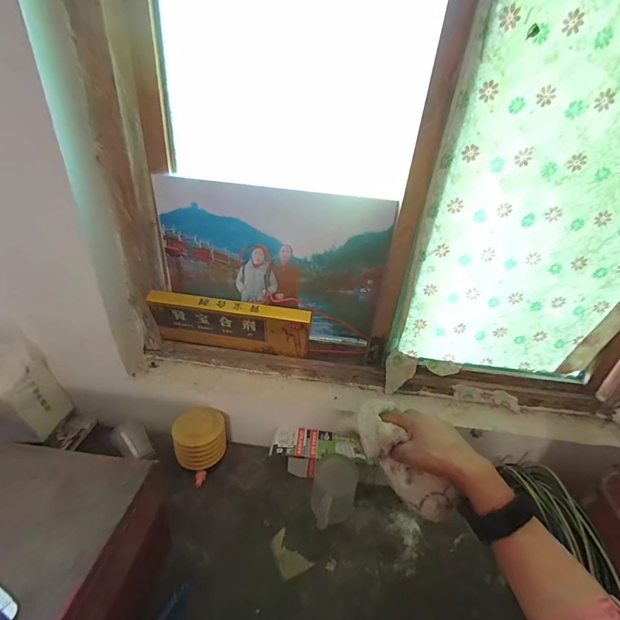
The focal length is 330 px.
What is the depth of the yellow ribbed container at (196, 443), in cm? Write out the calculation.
Endpoints: (198, 406), (198, 471)
True size ≈ 12.5 cm
Size in pixels = 471 − 406 = 65 px
Depth = focal length × true size / size in pixels = 330 × 12.5 / 65 = 63.5 cm
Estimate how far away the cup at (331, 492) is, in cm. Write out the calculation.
Endpoints: (334, 454), (323, 530)
True size ≈ 13.3 cm
Size in pixels = √((334 − 323)² + (530 − 454)²) = 77 px
Depth = focal length × true size / size in pixels = 330 × 13.3 / 77 = 57.0 cm
